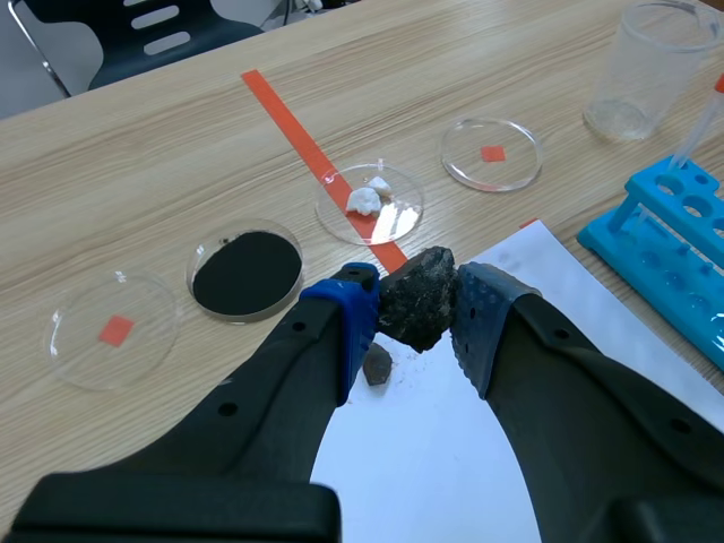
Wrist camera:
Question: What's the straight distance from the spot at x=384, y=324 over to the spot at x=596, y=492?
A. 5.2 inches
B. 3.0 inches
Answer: B

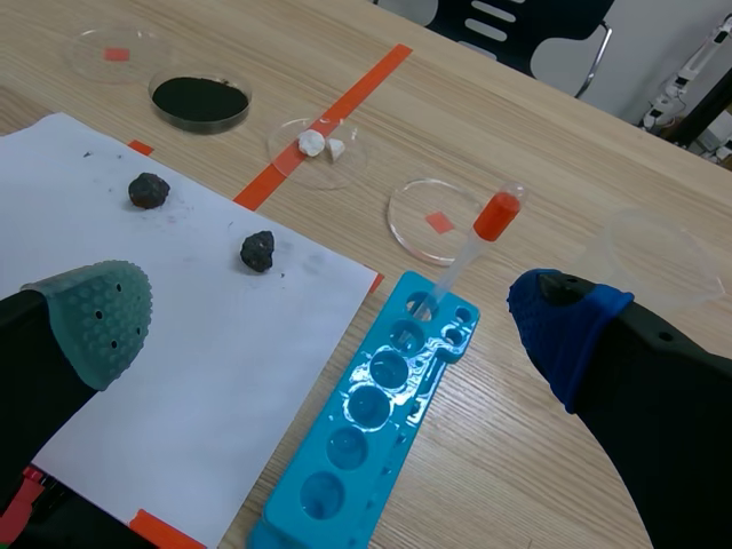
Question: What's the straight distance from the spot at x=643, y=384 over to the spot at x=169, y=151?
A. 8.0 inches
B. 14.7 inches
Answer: B

